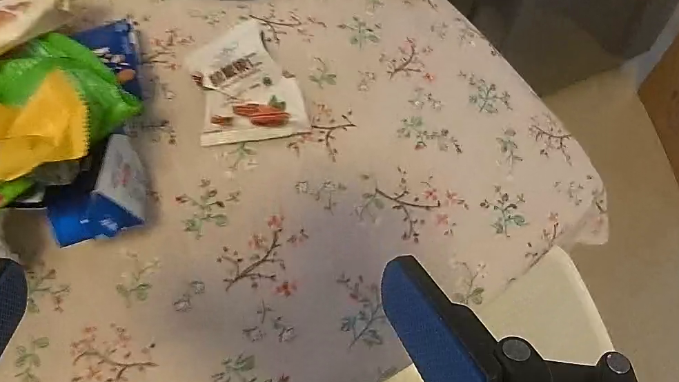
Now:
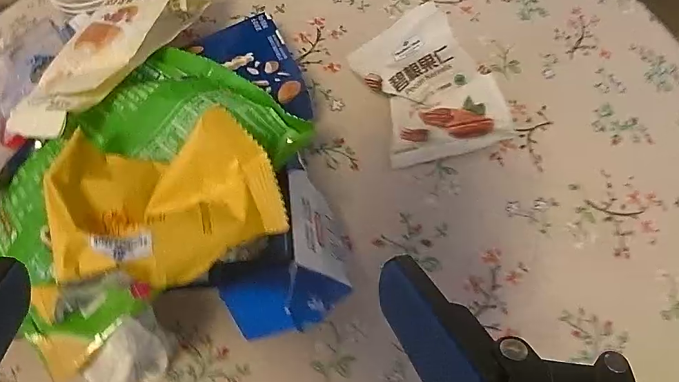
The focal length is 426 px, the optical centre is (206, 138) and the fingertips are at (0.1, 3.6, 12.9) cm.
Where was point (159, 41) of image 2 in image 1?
[44, 28]
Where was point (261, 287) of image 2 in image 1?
[73, 208]
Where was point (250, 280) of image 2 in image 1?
[66, 202]
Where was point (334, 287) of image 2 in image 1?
[126, 216]
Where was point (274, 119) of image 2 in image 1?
[113, 94]
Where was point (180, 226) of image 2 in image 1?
[18, 146]
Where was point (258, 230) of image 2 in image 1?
[67, 155]
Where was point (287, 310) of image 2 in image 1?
[84, 223]
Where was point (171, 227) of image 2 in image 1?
[11, 144]
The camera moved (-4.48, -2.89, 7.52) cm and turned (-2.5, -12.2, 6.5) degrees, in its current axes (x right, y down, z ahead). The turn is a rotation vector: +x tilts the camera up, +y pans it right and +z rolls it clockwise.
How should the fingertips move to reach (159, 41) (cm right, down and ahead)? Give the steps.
Same point in image 1: (44, 28)
Lens distortion: too large to triangulate
Depth by eye ≈ 25.7 cm
Right of the camera ≈ -2.9 cm
Down from the camera ≈ -6.0 cm
Offset = (right, down, depth) - fingertips = (-2.9, -6.0, 25.7) - (0.1, 3.6, 12.9) = (-3.0, -9.6, 12.8) cm
Between the fingers? no
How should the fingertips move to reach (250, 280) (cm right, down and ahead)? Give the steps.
Same point in image 1: (66, 202)
Lens distortion: small
Corrected for the turn = (66, 202) rotated by (2.5, 12.2, -6.5) degrees = (168, 190)
Shift in y = 190 - 280 = -90 px
Pixels from centre = 190 - 138 = 52 px
Depth = (focal length × move down - pixels from centre × move ahead) / shift = (426 × (-2.89) - 52 × 7.52) / (-90) = (-1231.14 - 391.04) / (-90) = -1622.18 / (-90) = 18.0 cm
Right of the camera ≈ 1.9 cm
Down from the camera ≈ 6.3 cm
Offset = (right, down, depth) - fingertips = (1.9, 6.3, 18.0) - (0.1, 3.6, 12.9) = (1.8, 2.7, 5.1) cm
Between the fingers? no
